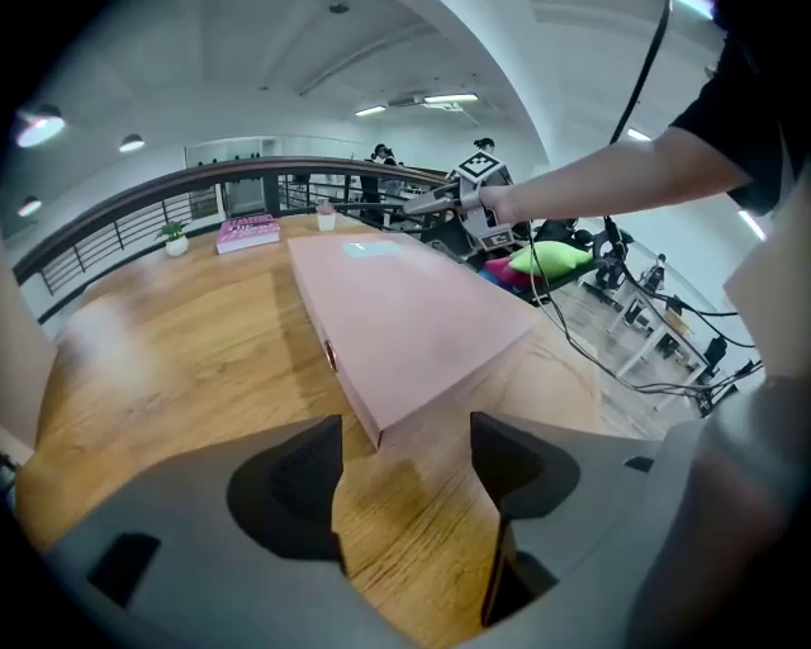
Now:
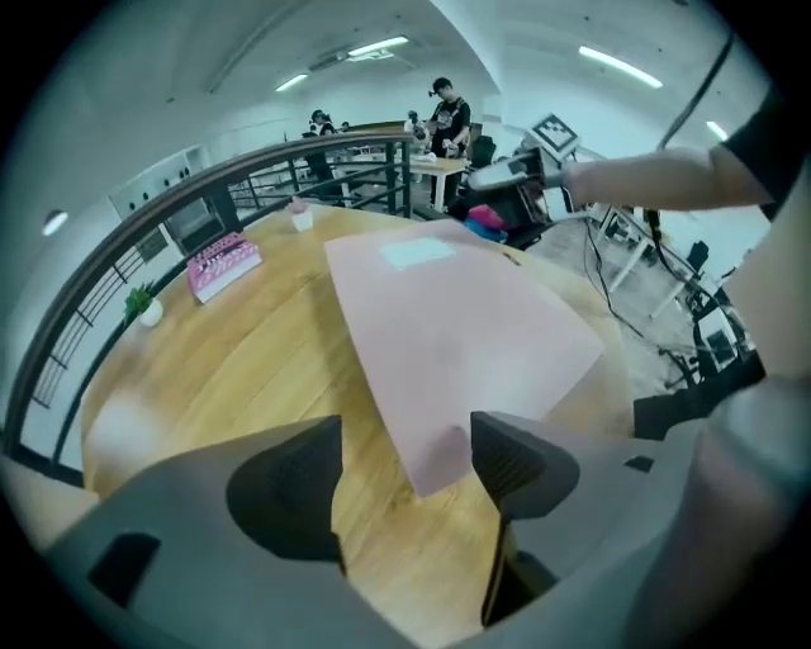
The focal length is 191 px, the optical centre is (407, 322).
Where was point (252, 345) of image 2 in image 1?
[235, 289]
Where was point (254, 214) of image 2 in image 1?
[295, 210]
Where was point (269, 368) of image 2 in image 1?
[235, 306]
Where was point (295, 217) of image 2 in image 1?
[321, 217]
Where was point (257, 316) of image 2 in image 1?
[252, 273]
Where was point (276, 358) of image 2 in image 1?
[245, 302]
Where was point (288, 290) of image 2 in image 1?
[284, 264]
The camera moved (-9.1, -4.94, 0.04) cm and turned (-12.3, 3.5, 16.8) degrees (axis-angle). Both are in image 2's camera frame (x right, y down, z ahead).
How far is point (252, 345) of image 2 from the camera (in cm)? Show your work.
Match in image 1: (235, 289)
Lens distortion: too large to triangulate
Estimated depth ≈ 21.9 cm
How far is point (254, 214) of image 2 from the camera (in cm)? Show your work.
Match in image 1: (295, 210)
Lens distortion: too large to triangulate
Estimated depth ≈ 56.0 cm
